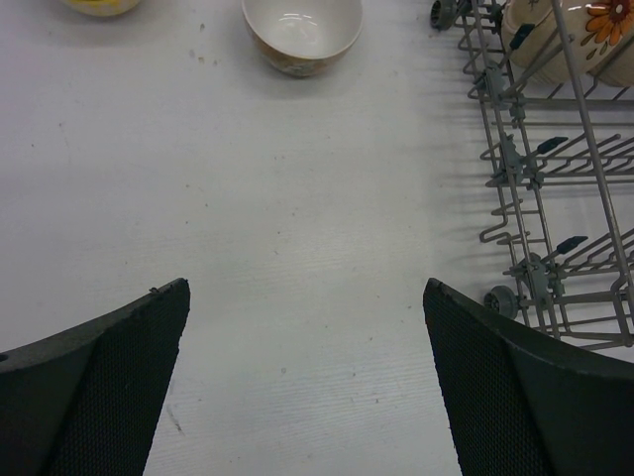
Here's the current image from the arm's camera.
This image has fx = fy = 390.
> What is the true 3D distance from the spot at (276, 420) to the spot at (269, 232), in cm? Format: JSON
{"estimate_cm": 16.8}
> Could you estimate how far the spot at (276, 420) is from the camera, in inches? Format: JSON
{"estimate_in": 13.2}
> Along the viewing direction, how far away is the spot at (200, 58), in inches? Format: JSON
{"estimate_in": 15.1}
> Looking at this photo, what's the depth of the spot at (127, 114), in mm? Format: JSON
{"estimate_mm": 359}
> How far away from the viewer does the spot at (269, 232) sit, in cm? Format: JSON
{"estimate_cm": 36.5}
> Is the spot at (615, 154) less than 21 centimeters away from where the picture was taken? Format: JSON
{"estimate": false}
